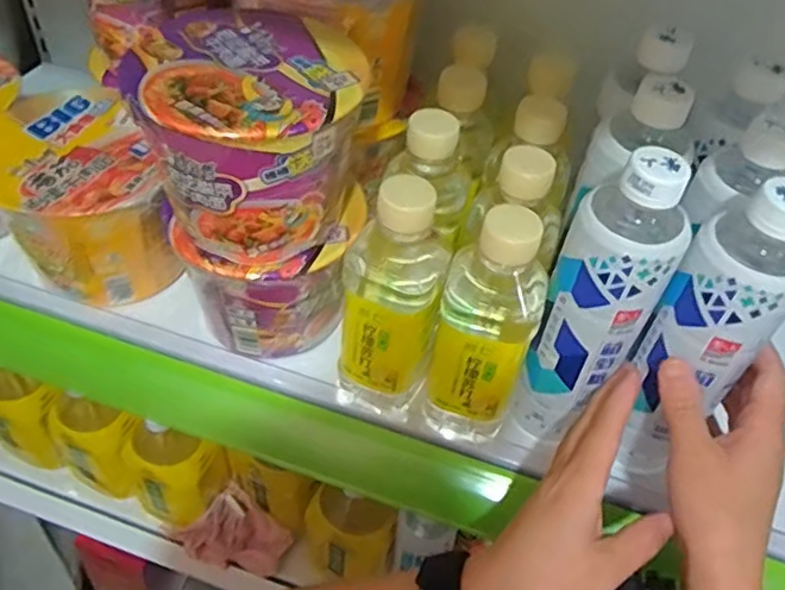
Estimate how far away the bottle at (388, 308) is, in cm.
42.7
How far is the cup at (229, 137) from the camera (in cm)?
41.2
